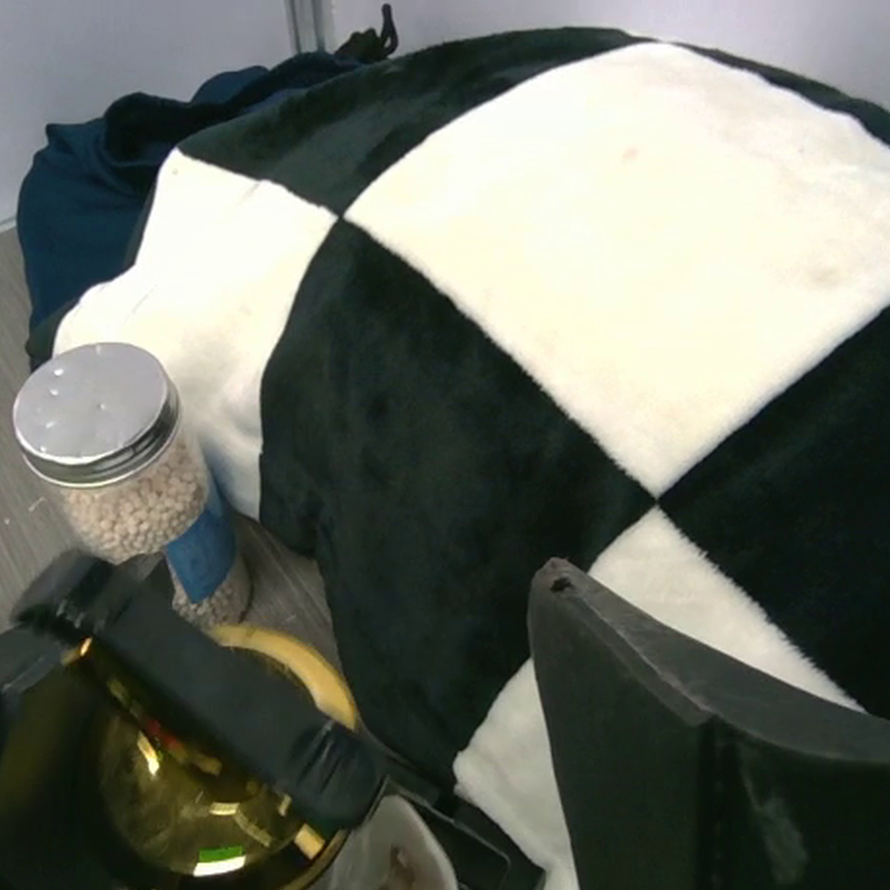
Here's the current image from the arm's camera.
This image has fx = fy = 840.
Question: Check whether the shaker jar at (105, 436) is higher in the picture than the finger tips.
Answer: Yes.

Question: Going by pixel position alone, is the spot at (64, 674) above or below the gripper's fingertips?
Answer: Below.

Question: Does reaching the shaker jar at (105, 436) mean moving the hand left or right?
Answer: Left!

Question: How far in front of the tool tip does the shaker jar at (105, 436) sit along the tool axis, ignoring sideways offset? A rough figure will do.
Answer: 11cm.

